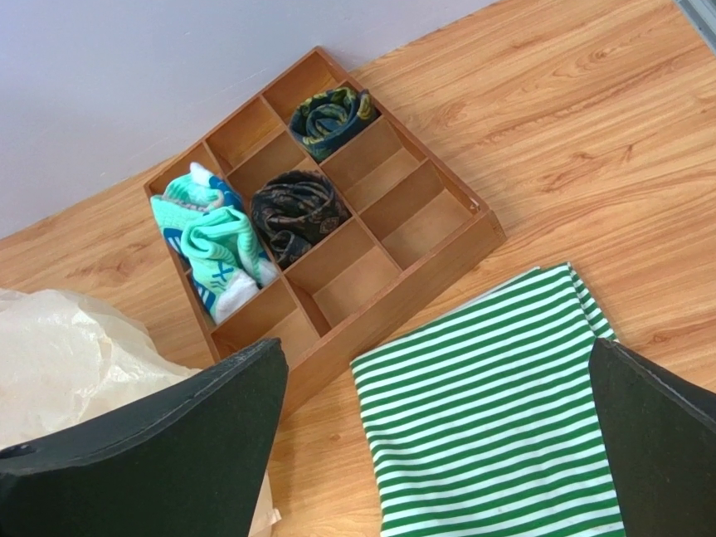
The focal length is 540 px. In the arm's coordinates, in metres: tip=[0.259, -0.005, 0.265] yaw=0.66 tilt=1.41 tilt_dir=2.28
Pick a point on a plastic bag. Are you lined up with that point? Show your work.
Plastic bag: at (36, 360)
Spot straight below the gripper: (566, 492)
Error right in the picture ≈ -0.353 m
Error up in the picture ≈ 0.090 m
Picture right, in the arm's axes = (cos(yaw), sin(yaw)) = (cos(0.66), sin(0.66)) = (0.790, 0.613)
Picture up, in the arm's axes = (-sin(yaw), cos(yaw)) = (-0.613, 0.790)
Move = error right · picture right + error up · picture up = -0.353 · (0.790, 0.613) + 0.090 · (-0.613, 0.790) = (-0.334, -0.145) m
New position = tip + move = (0.259, -0.005) + (-0.334, -0.145) = (-0.075, -0.150) m
Length of the move = √((-0.334)² + (-0.145)²) = 0.364 m
Lined up (within 0.02 m)? 0.364 ≥ 0.02, so no
